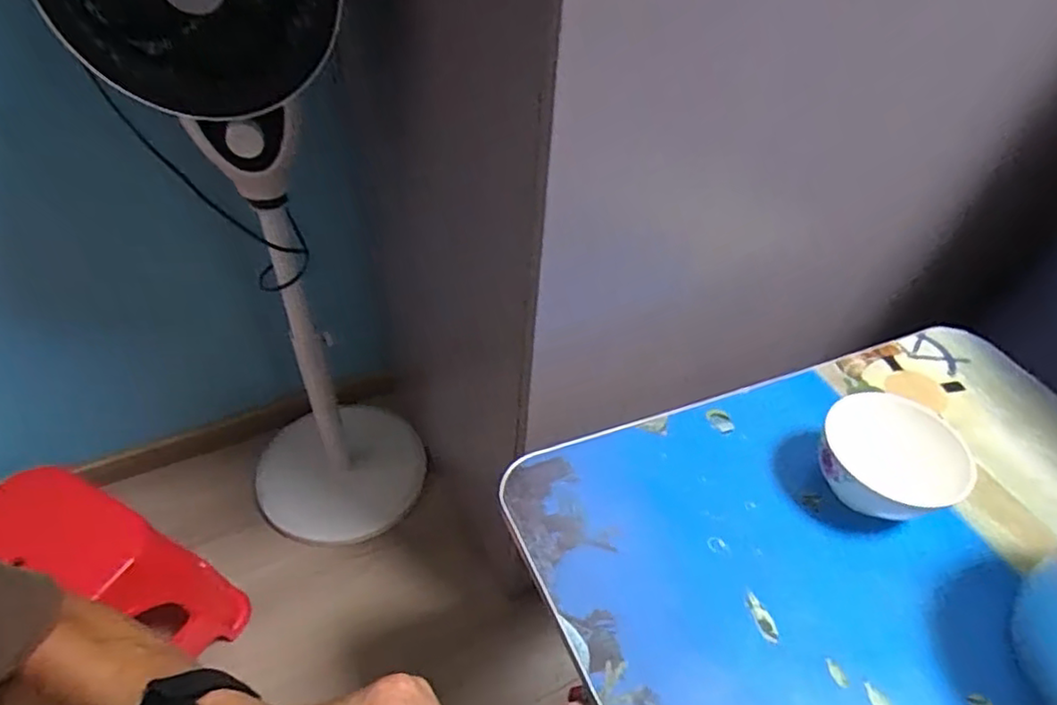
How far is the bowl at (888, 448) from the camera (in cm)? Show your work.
Endpoints: (819, 461), (975, 461)
True size ~ 13.7 cm
Size in pixels = 975 - 819 = 156 px
Focal length ~ 640 px
Depth = focal length * true size / size in pixels = 640 * 13.7 / 156 = 56.2 cm
